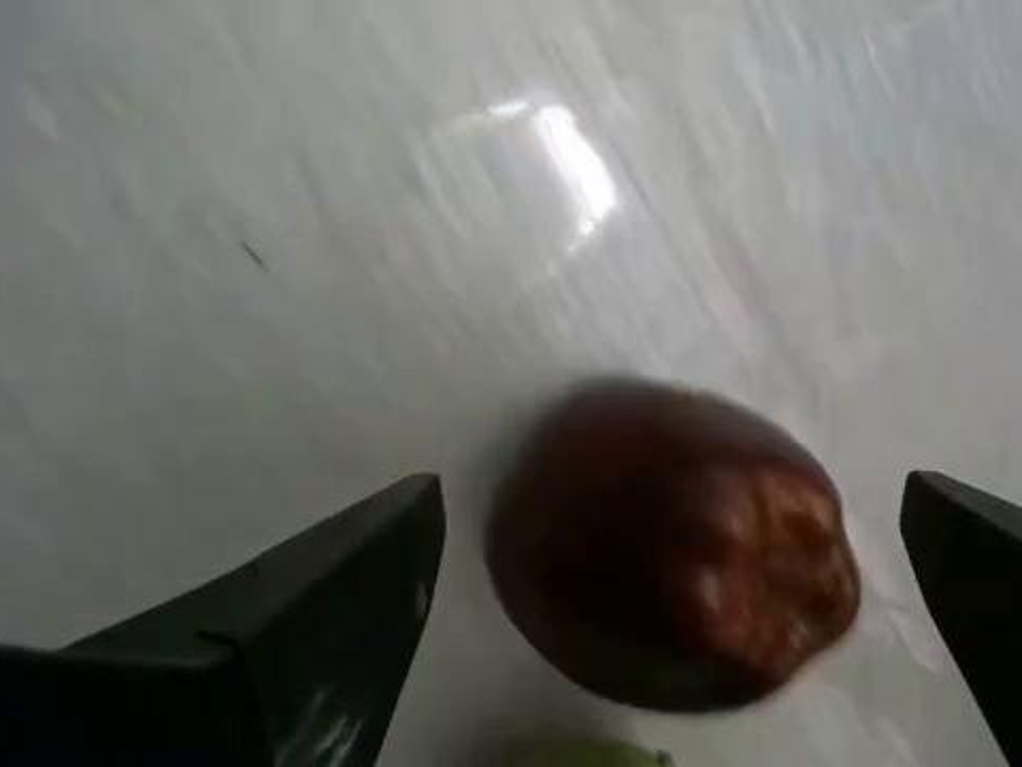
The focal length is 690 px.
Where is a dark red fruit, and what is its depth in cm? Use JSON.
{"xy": [671, 542], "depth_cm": 13.2}
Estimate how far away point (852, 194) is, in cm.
20.5
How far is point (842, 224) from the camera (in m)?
0.204
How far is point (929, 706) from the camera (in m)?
0.227
